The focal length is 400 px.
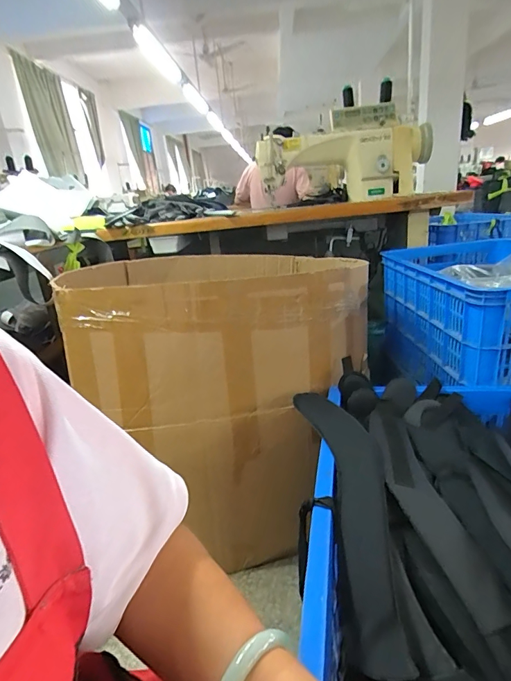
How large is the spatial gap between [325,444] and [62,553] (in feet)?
1.575

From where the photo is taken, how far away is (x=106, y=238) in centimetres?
129.0

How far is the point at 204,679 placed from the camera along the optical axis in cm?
24.3

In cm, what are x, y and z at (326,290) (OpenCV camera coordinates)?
(14.3, -10.0, 79.6)

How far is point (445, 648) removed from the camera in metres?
0.426

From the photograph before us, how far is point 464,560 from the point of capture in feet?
1.563

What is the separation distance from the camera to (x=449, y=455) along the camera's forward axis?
2.224ft

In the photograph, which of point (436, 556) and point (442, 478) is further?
point (442, 478)

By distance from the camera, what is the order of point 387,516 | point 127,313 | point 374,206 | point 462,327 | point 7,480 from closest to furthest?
point 7,480, point 387,516, point 127,313, point 462,327, point 374,206

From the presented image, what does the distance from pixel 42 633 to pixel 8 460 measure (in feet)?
0.262

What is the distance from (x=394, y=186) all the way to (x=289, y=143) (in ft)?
1.216

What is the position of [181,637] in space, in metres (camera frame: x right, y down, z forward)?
(-0.050, 0.200, 0.264)

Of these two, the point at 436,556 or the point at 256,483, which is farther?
the point at 256,483

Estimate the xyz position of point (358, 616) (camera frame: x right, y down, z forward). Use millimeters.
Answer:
(115, 306, 430)

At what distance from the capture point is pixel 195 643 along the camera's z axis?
0.842ft

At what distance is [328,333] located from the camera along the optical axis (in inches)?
31.78

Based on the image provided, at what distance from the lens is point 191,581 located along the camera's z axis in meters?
0.289

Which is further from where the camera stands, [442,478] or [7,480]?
[442,478]

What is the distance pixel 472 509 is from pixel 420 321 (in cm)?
54.4

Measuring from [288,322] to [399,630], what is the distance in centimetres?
48.9

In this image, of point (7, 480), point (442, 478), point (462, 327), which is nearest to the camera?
point (7, 480)

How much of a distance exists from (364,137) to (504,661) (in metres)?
1.375

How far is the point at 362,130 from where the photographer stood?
1.366 meters
